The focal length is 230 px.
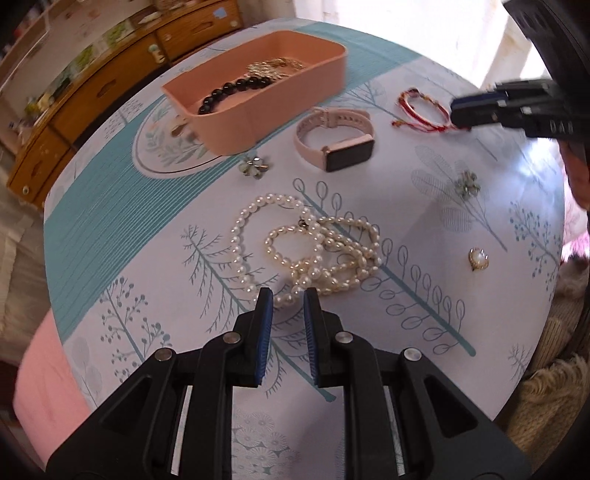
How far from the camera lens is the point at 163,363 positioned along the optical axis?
0.061 meters

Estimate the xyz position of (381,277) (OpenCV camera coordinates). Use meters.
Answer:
(0.059, 0.029, 0.136)

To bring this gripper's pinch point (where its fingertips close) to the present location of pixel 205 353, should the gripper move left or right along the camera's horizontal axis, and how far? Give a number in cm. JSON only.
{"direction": "left", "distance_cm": 3.0}

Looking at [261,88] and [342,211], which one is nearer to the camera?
[342,211]

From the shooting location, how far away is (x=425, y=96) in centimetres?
18.6

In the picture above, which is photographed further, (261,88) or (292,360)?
(261,88)

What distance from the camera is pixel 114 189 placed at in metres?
0.201

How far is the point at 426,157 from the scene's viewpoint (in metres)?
0.164

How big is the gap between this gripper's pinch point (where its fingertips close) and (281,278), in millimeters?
15

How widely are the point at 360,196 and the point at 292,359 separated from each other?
0.120 meters

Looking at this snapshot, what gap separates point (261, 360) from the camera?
7.3 centimetres

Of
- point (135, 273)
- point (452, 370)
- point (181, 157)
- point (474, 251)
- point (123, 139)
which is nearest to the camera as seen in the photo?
point (452, 370)

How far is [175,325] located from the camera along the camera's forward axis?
0.140 m

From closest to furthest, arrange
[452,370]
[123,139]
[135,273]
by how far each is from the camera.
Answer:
1. [452,370]
2. [135,273]
3. [123,139]

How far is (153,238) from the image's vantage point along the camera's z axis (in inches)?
6.63

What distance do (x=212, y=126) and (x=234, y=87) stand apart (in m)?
0.106

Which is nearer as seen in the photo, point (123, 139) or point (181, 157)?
point (181, 157)

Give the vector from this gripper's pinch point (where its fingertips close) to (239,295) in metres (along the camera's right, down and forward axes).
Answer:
(-0.033, 0.007, 0.013)

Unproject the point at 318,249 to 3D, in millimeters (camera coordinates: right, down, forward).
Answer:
(19, 11, 144)

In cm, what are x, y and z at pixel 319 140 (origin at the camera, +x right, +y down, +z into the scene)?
(2.5, -7.8, 18.1)

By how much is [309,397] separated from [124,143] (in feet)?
1.141

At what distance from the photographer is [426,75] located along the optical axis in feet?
0.698

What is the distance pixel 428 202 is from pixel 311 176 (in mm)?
93

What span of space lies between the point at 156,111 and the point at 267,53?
6.73 inches

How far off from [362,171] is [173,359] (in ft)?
0.551

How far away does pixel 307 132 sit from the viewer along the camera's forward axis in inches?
7.29

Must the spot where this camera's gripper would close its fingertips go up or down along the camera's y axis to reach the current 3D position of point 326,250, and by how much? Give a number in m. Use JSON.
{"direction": "up", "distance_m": 0.023}
